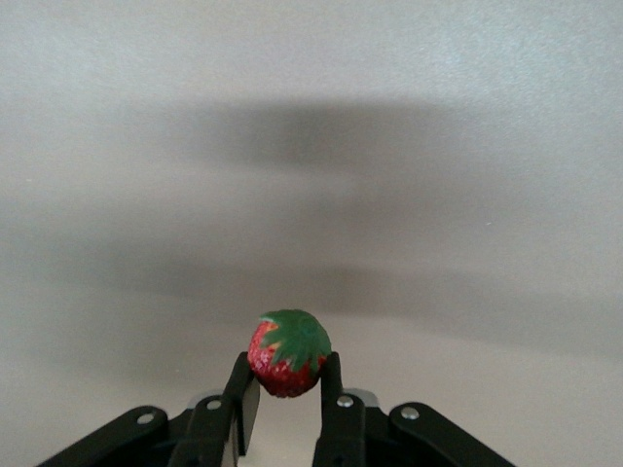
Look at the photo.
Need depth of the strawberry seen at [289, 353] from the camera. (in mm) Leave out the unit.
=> 137
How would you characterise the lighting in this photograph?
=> The lighting is dim and uneven, with soft, blurred shadows falling across the surface.
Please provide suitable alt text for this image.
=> A strawberry is held between two black gripper fingers against a plain grey background.
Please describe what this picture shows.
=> The picture shows a red strawberry with a green leafy top held between the two black fingers of a gripper, above a plain, pale grey surface.
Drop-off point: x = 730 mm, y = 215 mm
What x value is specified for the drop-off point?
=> 730 mm
